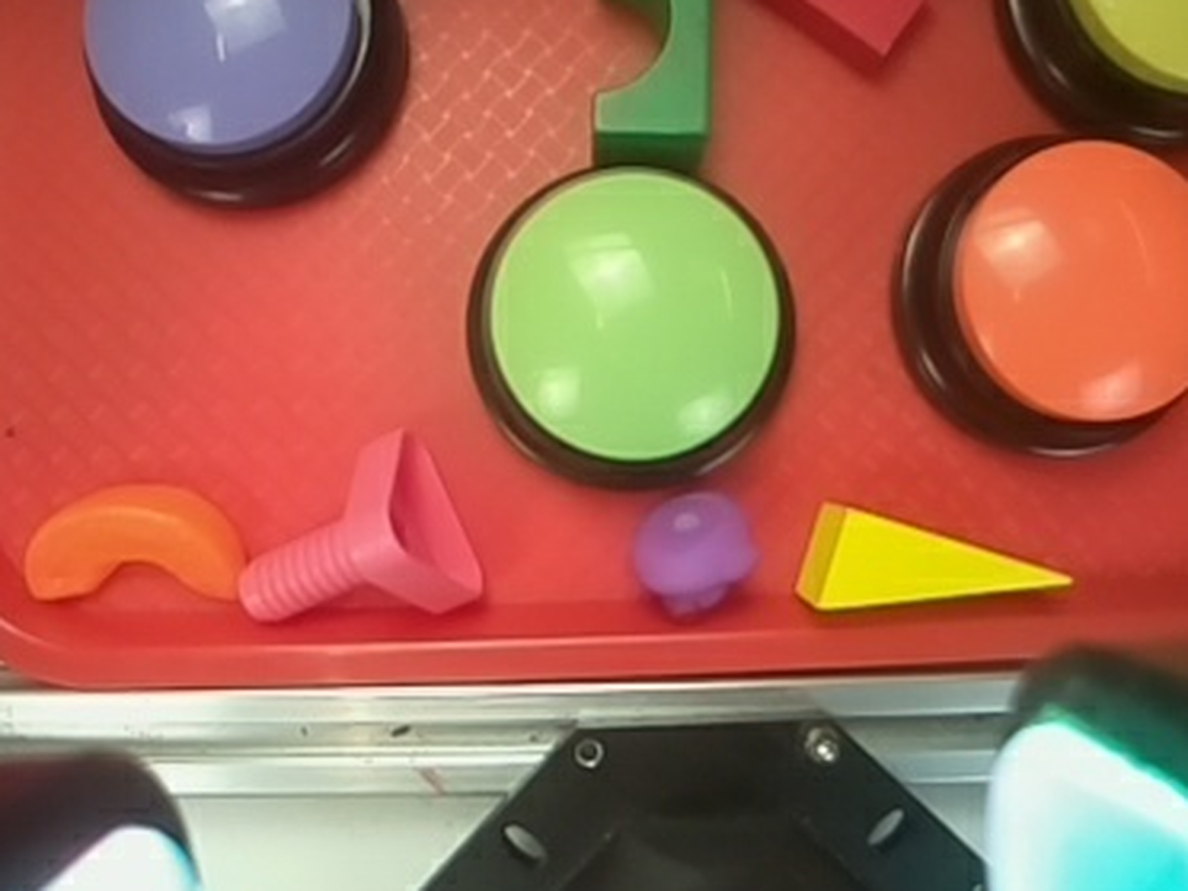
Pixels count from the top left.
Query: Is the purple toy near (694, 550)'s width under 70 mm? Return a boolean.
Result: true
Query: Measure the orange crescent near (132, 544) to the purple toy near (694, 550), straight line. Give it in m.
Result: 0.15 m
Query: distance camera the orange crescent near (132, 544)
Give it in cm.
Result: 27 cm
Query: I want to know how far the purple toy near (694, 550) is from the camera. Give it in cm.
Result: 27 cm
